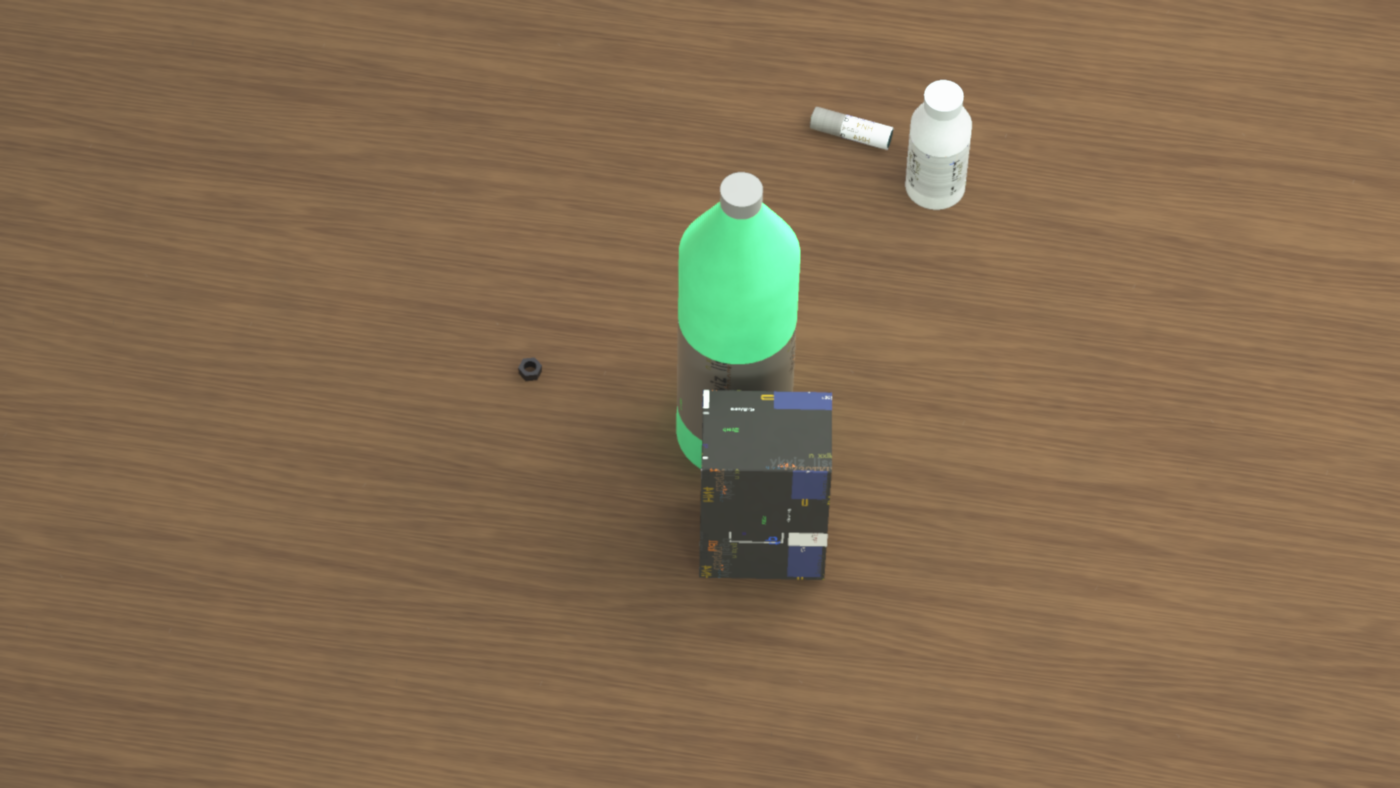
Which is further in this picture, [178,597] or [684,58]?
[684,58]

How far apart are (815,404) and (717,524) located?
118mm

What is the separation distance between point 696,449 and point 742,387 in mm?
107

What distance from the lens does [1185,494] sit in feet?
10.706

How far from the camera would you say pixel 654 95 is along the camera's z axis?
3.469 metres

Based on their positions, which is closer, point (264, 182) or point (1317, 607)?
point (1317, 607)

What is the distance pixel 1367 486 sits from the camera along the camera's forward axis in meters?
3.269

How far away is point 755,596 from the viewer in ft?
10.526

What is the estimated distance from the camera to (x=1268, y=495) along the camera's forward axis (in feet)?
10.707

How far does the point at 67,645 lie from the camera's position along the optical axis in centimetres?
317.8

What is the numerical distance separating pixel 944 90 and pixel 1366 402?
40.6cm

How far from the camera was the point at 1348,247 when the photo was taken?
3.393 meters

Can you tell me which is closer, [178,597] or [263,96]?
[178,597]

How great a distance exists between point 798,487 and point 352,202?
0.508 meters

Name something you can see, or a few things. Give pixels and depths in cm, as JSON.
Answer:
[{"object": "battery", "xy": [851, 128], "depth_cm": 343.3}, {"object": "bottle", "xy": [734, 304], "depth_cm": 307.4}]

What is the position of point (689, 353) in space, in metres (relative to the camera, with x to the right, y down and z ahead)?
(-0.008, -0.030, 3.157)

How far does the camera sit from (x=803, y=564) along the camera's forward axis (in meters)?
3.198

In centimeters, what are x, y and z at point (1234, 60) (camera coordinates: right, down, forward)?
(43.7, -27.2, 349.6)
